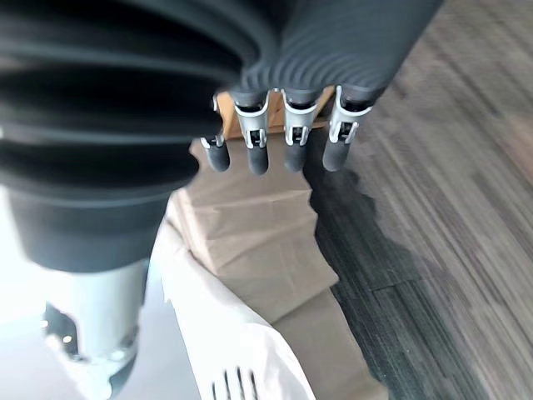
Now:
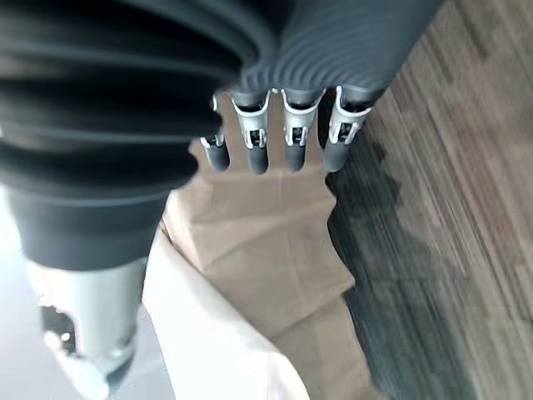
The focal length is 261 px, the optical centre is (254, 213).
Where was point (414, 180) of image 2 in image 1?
[385, 195]
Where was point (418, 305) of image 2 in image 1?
[414, 306]
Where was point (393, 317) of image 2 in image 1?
[398, 323]
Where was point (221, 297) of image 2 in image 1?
[229, 291]
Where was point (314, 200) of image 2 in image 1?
[301, 217]
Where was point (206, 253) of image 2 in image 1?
[217, 260]
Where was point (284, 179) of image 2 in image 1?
[275, 203]
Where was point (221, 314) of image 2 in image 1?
[228, 301]
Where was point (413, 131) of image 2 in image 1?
[375, 157]
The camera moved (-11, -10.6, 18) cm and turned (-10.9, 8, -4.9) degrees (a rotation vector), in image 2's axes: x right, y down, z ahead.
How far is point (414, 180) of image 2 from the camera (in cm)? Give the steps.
In image 1: (385, 195)
Lens distortion: small
Without the rotation = (385, 195) rotated by (10.9, -8, 4.9) degrees = (348, 156)
Shift in x = 348 - 414 = -66 px
Pixels from centre = 348 - 254 = 94 px
Depth = (focal length * move right - pixels from centre * move ahead) / shift = (261 * (-11) - 94 * 18) / (-66) = (-2871 - 1692) / (-66) = -4563 / (-66) = 69.1 cm
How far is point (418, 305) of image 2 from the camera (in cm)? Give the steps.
In image 1: (414, 306)
Lens distortion: small
Without the rotation = (414, 306) rotated by (10.9, -8, 4.9) degrees = (356, 259)
Shift in x = 356 - 418 = -62 px
Pixels from centre = 356 - 254 = 102 px
Depth = (focal length * move right - pixels from centre * move ahead) / shift = (261 * (-11) - 102 * 18) / (-62) = (-2871 - 1836) / (-62) = -4707 / (-62) = 75.9 cm
